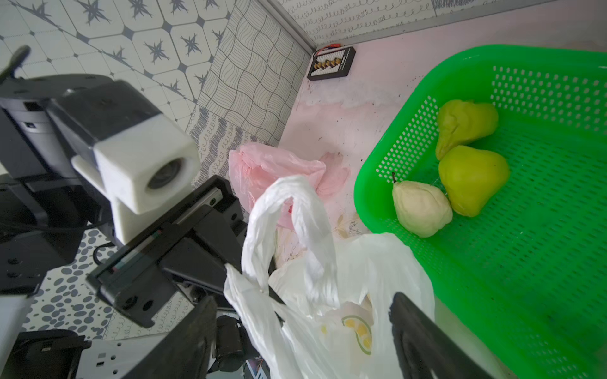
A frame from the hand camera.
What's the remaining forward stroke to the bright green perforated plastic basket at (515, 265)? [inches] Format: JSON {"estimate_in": 5.3}
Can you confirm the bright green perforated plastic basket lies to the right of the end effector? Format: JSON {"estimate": true}
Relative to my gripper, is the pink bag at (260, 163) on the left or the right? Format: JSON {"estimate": "left"}
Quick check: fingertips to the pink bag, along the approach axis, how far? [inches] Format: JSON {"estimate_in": 13.9}
